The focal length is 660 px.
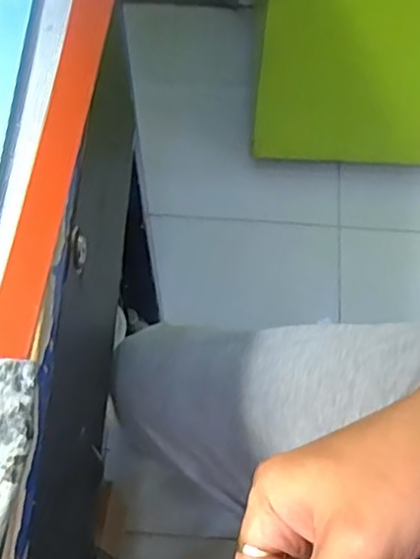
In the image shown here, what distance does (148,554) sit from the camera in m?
1.037

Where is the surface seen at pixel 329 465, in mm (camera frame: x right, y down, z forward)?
(49, 77, 264)

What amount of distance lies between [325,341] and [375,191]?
82.9 cm

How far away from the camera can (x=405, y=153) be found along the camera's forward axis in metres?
1.326

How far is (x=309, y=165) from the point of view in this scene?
1.350 meters

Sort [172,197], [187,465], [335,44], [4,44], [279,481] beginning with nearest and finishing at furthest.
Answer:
[279,481] < [4,44] < [187,465] < [335,44] < [172,197]

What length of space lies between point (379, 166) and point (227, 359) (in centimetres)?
87.9

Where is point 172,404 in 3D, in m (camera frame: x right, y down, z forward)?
(-0.034, 0.113, 0.579)

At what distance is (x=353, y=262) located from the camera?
1345 millimetres

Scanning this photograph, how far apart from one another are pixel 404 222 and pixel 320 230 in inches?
7.05

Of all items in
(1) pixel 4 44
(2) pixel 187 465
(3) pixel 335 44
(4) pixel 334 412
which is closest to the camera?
(1) pixel 4 44

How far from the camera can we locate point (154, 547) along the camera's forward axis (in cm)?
104.3

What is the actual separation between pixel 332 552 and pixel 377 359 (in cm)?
31.5

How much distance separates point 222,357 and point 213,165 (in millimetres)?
808

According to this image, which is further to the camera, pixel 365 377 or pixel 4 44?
pixel 365 377

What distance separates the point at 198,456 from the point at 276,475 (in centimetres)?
32.3

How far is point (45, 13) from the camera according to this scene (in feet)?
1.482

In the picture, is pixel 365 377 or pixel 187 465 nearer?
pixel 365 377

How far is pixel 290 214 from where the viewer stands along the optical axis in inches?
51.89

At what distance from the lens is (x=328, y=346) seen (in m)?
0.576

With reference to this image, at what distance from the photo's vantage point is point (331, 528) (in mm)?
250

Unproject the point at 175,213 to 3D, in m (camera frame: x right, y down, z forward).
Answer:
(-0.065, -0.121, 1.295)
